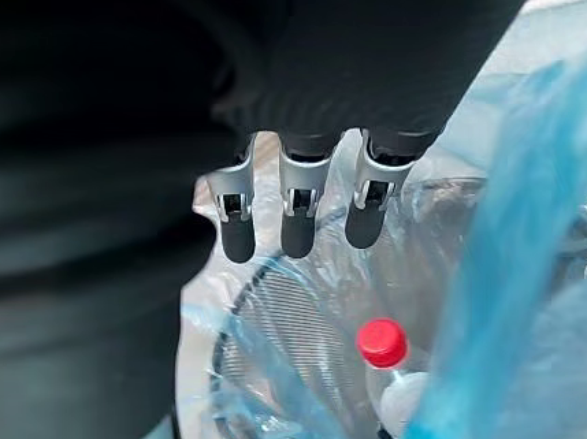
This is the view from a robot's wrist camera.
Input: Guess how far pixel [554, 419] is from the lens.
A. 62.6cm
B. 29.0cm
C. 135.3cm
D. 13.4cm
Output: D.
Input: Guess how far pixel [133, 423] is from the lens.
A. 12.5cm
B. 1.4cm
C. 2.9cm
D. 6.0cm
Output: D.
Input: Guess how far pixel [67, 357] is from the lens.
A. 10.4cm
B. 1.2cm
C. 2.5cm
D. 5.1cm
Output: D.
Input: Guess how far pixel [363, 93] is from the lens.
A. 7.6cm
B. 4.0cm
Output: A.
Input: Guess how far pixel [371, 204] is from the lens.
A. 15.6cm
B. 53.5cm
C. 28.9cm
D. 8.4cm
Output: A.
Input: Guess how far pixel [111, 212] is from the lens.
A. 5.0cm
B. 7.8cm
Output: A.
